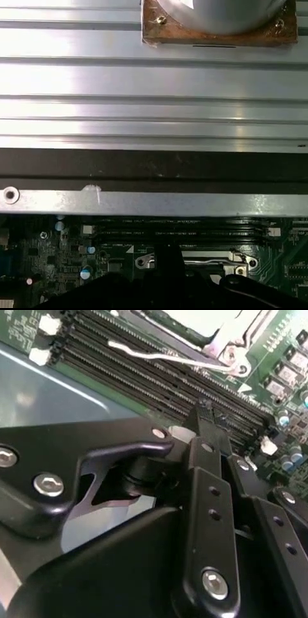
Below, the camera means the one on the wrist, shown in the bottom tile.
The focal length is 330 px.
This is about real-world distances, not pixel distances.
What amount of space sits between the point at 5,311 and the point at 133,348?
7.7 cm

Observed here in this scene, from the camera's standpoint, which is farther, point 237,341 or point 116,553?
point 237,341

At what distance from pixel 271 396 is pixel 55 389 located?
0.133m

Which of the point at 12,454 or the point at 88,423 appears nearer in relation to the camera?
the point at 12,454

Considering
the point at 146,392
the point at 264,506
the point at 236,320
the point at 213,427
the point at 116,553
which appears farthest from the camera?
the point at 146,392

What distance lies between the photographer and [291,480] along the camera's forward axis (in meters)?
0.238

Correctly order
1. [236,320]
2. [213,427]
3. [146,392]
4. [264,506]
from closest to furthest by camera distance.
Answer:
[264,506] < [213,427] < [236,320] < [146,392]

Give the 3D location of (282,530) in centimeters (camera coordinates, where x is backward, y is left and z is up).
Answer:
(-8.7, -3.5, -1.8)

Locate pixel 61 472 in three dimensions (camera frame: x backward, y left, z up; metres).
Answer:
(-0.079, 0.022, -0.002)

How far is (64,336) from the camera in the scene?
184mm

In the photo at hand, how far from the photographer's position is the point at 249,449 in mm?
213

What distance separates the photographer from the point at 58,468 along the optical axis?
80 mm

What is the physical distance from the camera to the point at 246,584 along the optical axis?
0.245 feet

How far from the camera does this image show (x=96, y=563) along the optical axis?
0.215 feet

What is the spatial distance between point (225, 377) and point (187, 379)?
2.4 cm

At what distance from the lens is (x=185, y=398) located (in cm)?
20.5

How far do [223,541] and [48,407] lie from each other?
144mm

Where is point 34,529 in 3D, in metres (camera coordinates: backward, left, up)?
(-0.072, 0.025, -0.014)

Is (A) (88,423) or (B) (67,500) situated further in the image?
(A) (88,423)

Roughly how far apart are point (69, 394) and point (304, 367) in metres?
0.142

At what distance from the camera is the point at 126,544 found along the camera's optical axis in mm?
72

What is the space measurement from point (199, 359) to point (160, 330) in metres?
0.028

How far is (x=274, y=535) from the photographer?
0.273 ft
